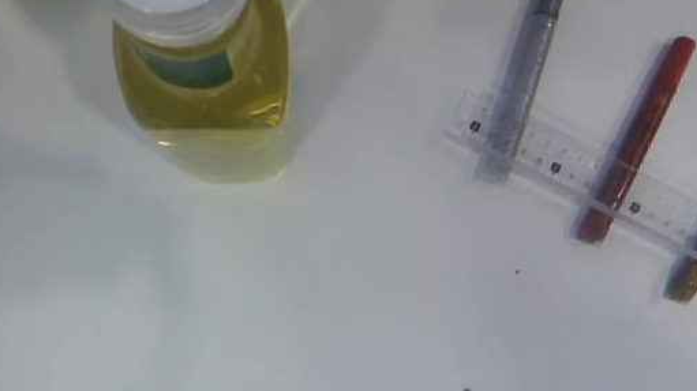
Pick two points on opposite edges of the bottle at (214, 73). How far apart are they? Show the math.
Actual size ≈ 5.8 cm
Endpoints: (117, 73), (288, 73)
Apparent size = 288 - 117 = 171 px
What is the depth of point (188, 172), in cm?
35.2
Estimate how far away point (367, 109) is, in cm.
37.3
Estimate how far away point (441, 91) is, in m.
0.377
